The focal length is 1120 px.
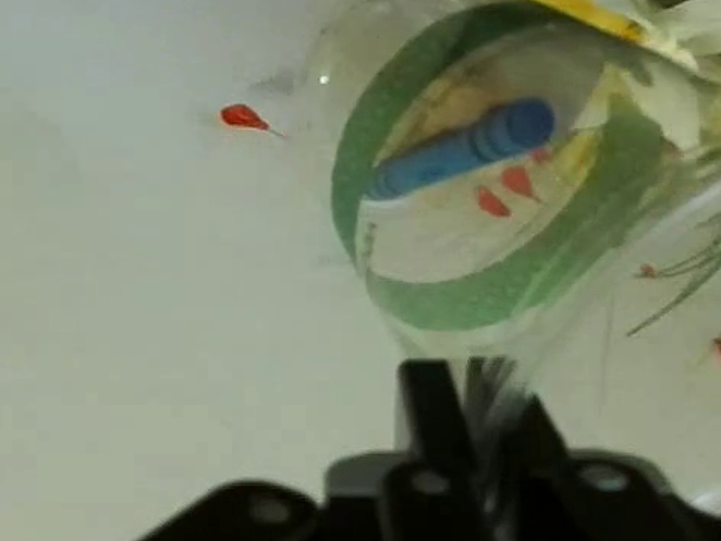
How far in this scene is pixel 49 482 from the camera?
55.9cm

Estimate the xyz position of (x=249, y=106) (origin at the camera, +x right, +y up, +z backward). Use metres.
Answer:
(-0.059, 0.087, -0.589)

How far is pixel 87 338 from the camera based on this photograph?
0.567 metres

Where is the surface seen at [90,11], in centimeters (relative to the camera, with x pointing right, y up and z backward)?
(-14.3, 13.8, -58.6)

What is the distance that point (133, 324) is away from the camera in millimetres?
569

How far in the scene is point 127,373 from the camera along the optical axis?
56.7cm

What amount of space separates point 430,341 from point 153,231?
1.375ft

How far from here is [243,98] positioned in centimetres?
58.9

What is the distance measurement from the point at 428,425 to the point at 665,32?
0.309 metres

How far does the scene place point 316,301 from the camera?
1.926ft

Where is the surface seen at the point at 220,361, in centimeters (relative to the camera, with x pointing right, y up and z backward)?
(-7.2, -4.7, -57.0)

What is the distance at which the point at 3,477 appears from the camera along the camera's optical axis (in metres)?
0.555

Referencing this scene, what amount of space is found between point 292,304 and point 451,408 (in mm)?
432

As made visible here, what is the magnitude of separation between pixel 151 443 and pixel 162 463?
0.038 ft

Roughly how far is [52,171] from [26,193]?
0.058 ft

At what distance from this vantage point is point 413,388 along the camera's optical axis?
15.7cm

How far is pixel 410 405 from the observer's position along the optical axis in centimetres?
15.3
